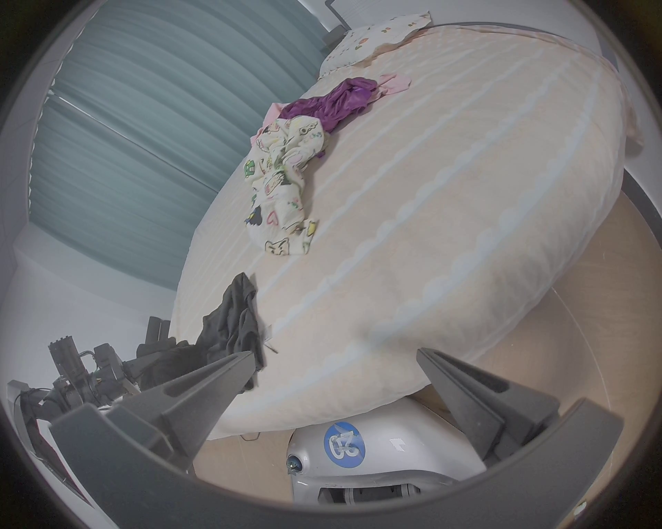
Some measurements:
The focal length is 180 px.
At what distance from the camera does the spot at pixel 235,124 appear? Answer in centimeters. 111.4 centimeters
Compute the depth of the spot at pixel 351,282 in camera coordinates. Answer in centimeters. 17.7 centimeters
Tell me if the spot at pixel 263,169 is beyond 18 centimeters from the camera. yep
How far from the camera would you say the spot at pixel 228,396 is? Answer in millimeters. 62 millimeters
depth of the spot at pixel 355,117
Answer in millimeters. 313 millimeters
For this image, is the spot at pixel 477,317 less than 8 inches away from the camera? yep
